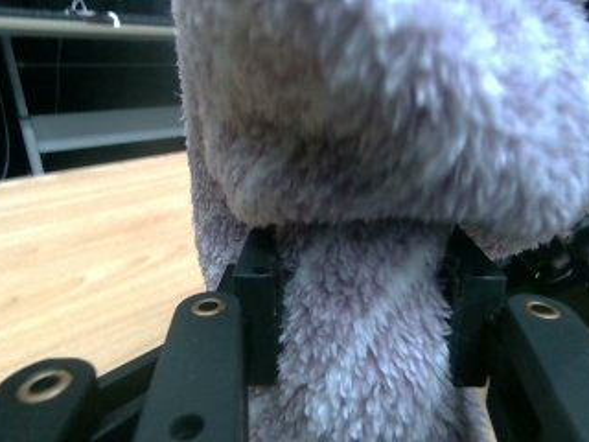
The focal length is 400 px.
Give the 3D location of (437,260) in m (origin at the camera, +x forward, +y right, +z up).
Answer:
(0.080, 0.029, -0.008)

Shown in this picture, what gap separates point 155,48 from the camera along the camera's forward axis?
1753 mm

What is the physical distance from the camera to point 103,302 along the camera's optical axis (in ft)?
0.95

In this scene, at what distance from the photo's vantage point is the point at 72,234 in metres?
0.37

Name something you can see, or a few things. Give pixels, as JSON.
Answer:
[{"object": "sock", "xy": [400, 139]}]

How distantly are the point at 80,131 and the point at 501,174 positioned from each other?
6.339ft

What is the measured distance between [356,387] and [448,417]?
0.065 ft

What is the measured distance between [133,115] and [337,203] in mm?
1955

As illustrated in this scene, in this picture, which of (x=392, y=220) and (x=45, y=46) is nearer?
(x=392, y=220)

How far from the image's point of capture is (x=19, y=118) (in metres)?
1.54

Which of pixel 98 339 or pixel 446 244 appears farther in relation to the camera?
pixel 98 339

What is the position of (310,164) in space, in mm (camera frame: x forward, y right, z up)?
(73, 3, 10)

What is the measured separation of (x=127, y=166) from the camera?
1.711ft

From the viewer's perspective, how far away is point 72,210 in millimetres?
406

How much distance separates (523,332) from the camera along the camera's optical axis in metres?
0.06

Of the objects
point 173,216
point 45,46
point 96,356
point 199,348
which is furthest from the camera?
point 45,46

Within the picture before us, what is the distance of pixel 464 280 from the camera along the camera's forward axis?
0.235 feet
